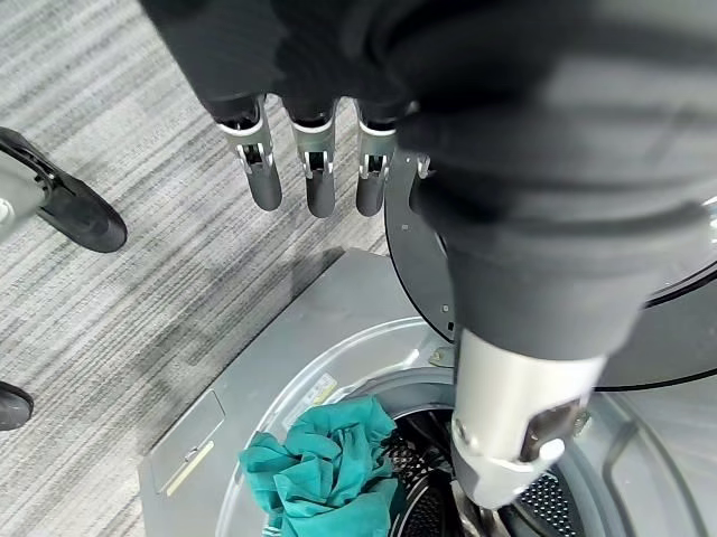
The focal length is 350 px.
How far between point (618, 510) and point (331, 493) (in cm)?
25.2

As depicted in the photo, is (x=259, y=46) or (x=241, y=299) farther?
(x=241, y=299)

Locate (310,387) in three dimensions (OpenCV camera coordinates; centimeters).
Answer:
(-7.8, 14.6, 50.9)

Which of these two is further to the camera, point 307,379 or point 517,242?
point 307,379

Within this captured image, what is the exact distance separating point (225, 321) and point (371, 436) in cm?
33.4

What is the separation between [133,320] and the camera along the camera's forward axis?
1.807ft

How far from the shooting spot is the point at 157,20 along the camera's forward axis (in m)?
0.067

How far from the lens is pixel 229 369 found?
63.9cm

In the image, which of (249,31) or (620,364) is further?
(620,364)

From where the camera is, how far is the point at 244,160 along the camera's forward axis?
0.143m

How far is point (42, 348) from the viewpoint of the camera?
19.68 inches

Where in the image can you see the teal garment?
(324, 474)

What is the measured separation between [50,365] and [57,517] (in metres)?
0.261

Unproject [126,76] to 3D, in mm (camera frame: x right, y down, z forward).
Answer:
(-325, -288, 481)

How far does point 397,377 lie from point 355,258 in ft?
0.974

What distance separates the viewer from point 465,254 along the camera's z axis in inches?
2.71

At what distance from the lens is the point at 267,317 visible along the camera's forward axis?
26.21 inches

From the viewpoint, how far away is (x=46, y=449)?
0.526 m
